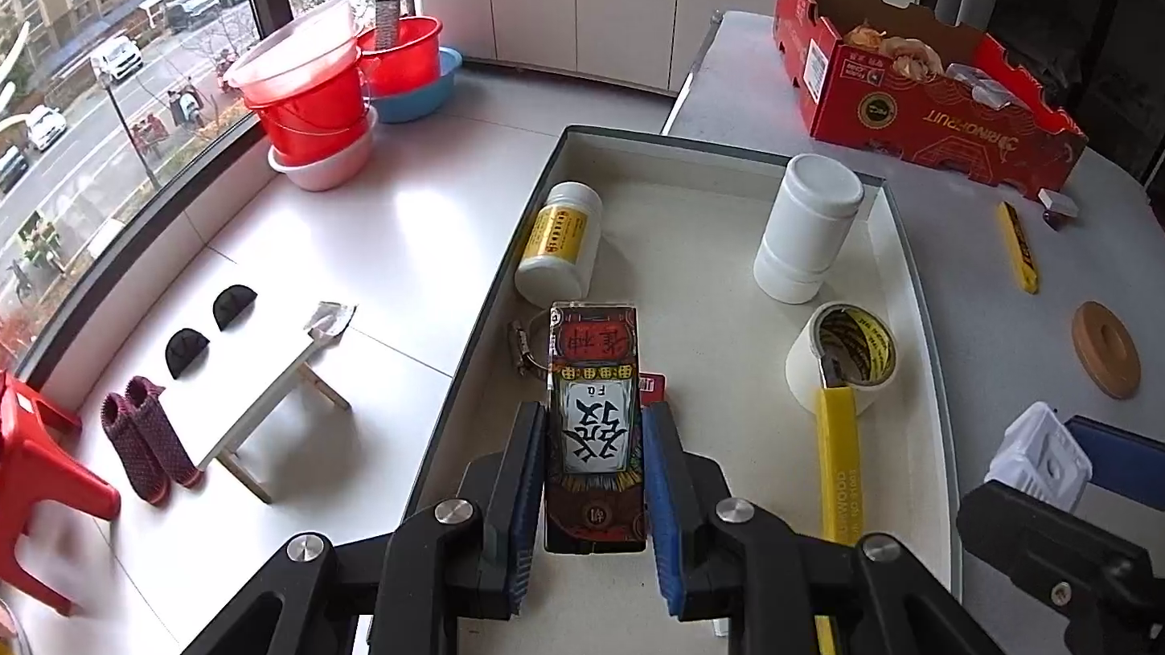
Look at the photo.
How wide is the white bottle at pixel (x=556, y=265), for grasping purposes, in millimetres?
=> About 32 mm.
